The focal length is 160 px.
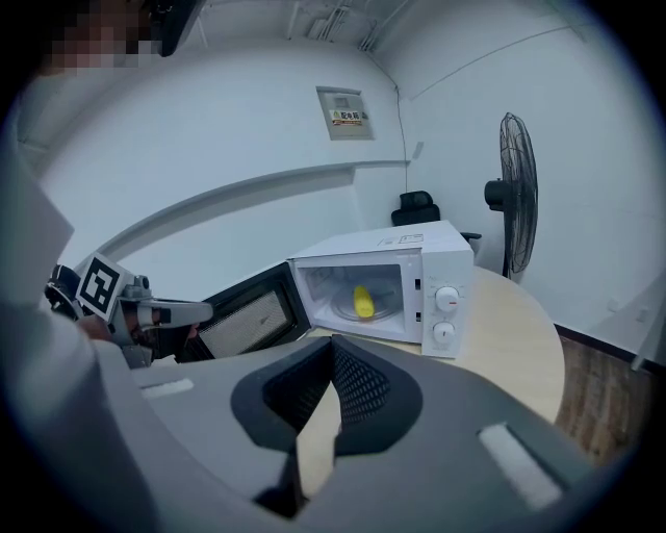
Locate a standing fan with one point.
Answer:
[510, 198]

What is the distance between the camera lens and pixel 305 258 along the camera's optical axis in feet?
1.336

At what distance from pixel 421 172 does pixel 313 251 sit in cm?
151.2

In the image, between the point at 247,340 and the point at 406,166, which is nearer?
the point at 247,340

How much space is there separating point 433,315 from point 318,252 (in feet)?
0.988

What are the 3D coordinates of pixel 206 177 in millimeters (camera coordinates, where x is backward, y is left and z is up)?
(-792, 835, 549)

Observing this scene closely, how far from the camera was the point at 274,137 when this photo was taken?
90.1cm

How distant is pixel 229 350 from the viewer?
1.039ft

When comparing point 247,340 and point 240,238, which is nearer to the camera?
point 247,340

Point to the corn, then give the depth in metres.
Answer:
(363, 302), 0.408 metres

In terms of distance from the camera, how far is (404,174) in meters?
1.375

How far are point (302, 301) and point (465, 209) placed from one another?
1.518 metres

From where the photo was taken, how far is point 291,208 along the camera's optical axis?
3.879 feet

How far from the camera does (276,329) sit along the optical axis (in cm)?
41.5

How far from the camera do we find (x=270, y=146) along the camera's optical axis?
0.906 metres

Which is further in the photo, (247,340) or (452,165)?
(452,165)

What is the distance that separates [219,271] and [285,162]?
3.091ft

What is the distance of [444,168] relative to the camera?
43.98 inches

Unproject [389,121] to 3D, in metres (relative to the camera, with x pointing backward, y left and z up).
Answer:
(-1.188, -0.550, 1.370)
